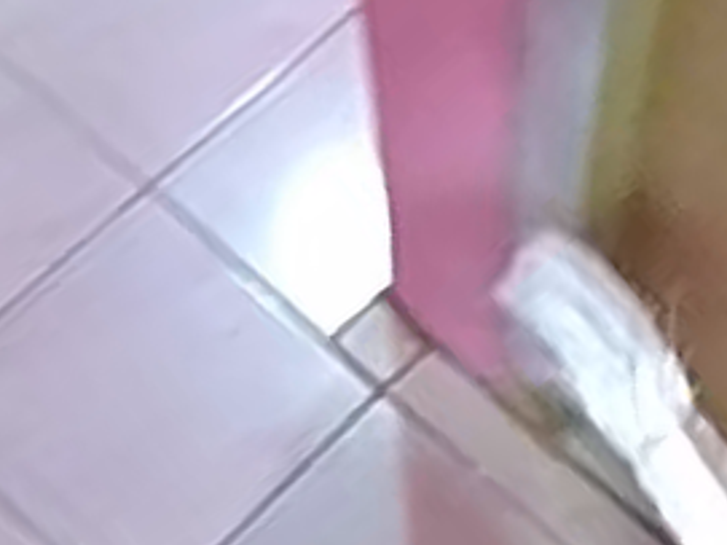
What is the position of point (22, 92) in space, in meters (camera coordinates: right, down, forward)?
(-0.331, -0.174, 1.792)

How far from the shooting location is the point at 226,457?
1585mm

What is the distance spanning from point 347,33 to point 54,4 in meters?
0.31

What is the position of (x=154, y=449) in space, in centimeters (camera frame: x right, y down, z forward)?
(-18.5, 15.8, 158.5)

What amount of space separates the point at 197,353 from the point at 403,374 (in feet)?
0.62

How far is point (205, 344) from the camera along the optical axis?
63.57 inches

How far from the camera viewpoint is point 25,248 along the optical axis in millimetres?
1659

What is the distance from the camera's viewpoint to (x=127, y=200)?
1.68 meters

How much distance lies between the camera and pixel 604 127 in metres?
1.08

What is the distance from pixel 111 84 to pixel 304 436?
1.437 ft

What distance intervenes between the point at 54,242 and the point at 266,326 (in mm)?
210

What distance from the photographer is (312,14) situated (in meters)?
1.80

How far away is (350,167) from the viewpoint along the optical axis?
1.71 meters

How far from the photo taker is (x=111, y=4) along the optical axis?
1.82 meters

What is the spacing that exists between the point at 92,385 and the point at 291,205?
0.852 feet

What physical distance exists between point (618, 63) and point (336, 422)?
2.060 ft

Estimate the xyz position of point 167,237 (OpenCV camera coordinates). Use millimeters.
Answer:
(-177, -30, 1644)

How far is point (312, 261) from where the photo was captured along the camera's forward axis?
5.655 feet
